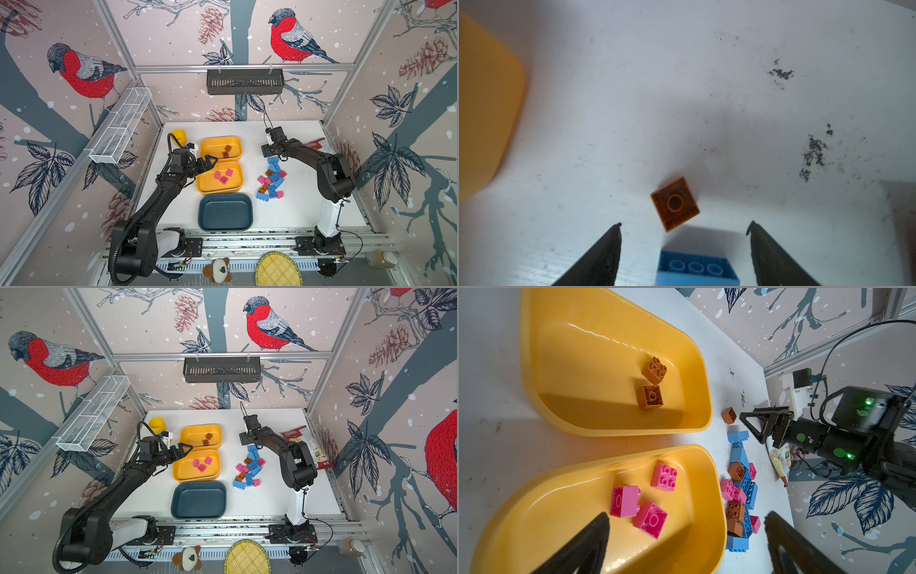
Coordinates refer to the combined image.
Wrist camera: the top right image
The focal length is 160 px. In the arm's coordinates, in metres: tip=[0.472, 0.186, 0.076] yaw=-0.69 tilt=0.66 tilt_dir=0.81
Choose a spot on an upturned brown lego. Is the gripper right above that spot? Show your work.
Upturned brown lego: at (674, 203)
Spot straight below the gripper: (684, 215)
Error right in the picture ~ -0.008 m
Error up in the picture ~ 0.009 m
Picture right, in the arm's axes = (cos(yaw), sin(yaw)) = (cos(-0.69), sin(-0.69)) = (0.771, -0.637)
Picture up, in the arm's axes = (-sin(yaw), cos(yaw)) = (0.637, 0.771)
Move = error right * picture right + error up * picture up = -0.008 * (0.771, -0.637) + 0.009 * (0.637, 0.771) = (0.000, 0.012) m
Goal = tip + move = (0.472, 0.186) + (0.000, 0.012) = (0.472, 0.198) m
Distance to move = sqrt(0.000**2 + 0.012**2) = 0.012 m
Lined up (within 0.02 m)? 0.012 < 0.02, so yes
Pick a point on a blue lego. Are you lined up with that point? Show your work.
Blue lego: at (696, 269)
Spot straight below the gripper: (684, 215)
Error right in the picture ~ 0.011 m
Error up in the picture ~ -0.044 m
Picture right, in the arm's axes = (cos(yaw), sin(yaw)) = (cos(-0.69), sin(-0.69)) = (0.771, -0.637)
Picture up, in the arm's axes = (-sin(yaw), cos(yaw)) = (0.637, 0.771)
Move = error right * picture right + error up * picture up = 0.011 * (0.771, -0.637) + (-0.044) * (0.637, 0.771) = (-0.020, -0.041) m
Goal = tip + move = (0.472, 0.186) + (-0.020, -0.041) = (0.452, 0.145) m
Distance to move = sqrt((-0.020)**2 + (-0.041)**2) = 0.046 m
Lined up (within 0.02 m)? 0.046 >= 0.02, so no
